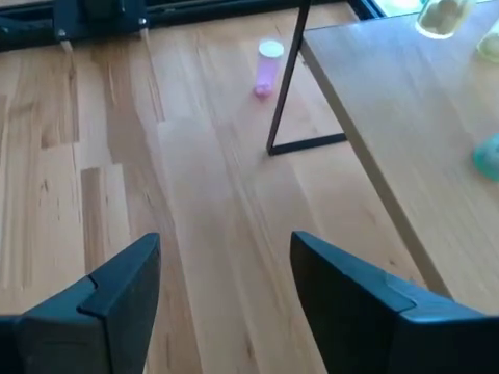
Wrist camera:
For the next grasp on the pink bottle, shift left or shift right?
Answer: right
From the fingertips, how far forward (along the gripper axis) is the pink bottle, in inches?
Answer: 11.6 in
